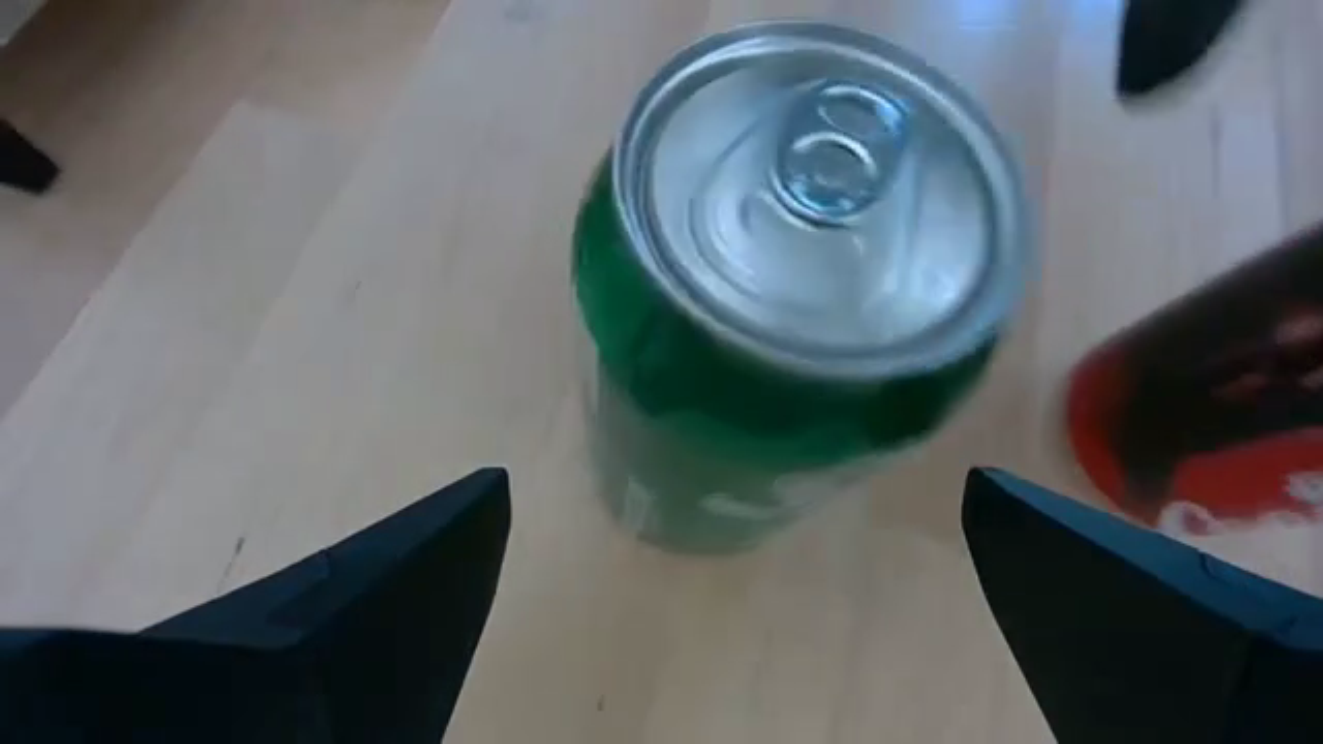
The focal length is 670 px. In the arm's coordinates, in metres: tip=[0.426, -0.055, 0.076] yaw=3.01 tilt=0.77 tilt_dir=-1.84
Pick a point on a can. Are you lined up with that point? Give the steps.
Can: pixel (807, 271)
Going straight down, the gripper lands at: (666, 569)
Offset right in the picture ≈ 0.008 m
Offset up in the picture ≈ 0.026 m
Picture right, in the arm's axes = (cos(yaw), sin(yaw)) = (cos(3.01), sin(3.01)) = (-0.991, 0.131)
Picture up, in the arm's axes = (-sin(yaw), cos(yaw)) = (-0.131, -0.991)
Move = offset right × picture right + offset up × picture up = 0.008 × (-0.991, 0.131) + 0.026 × (-0.131, -0.991) = (-0.011, -0.025) m
Goal = tip + move = (0.426, -0.055) + (-0.011, -0.025) = (0.415, -0.080) m
Length of the move = √((-0.011)² + (-0.025)²) = 0.027 m
Lined up (within 0.02 m)? 0.027 ≥ 0.02, so no
